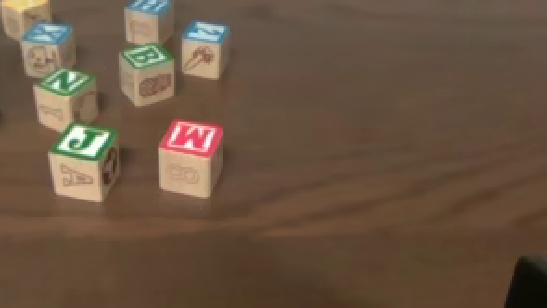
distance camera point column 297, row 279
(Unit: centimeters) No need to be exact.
Approx. 30 centimeters.
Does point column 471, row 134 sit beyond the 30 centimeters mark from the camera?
Yes.
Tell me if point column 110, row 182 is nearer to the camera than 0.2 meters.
No.
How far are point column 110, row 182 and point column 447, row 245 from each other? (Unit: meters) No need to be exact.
Approx. 0.18 meters.
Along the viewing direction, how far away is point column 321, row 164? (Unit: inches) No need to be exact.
Approx. 15 inches.
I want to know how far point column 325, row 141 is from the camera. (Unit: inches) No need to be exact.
Approx. 16 inches.
